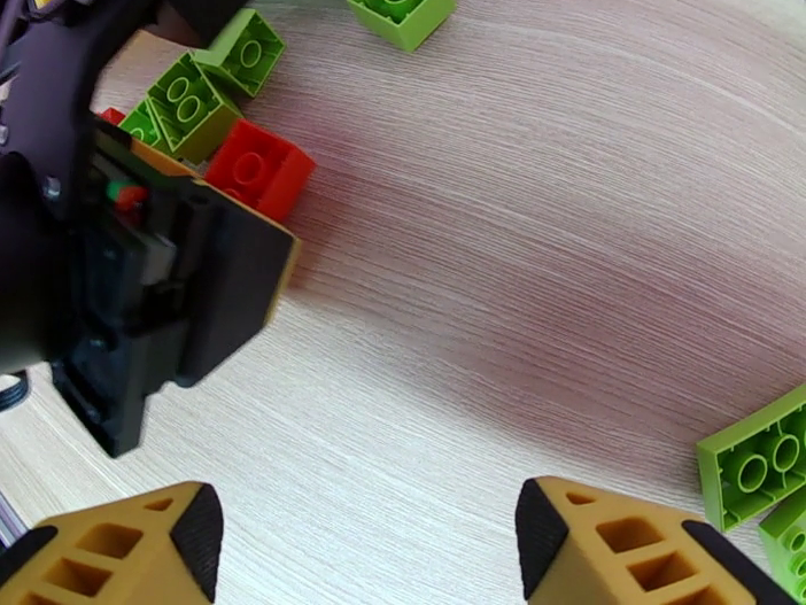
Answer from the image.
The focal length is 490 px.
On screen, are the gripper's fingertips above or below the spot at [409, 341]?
below
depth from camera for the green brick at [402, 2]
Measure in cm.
17.2 centimetres
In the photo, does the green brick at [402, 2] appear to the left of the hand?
no
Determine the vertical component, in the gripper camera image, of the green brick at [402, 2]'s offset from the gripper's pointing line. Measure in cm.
up 10.1 centimetres
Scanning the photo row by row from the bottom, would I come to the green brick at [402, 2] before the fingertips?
no
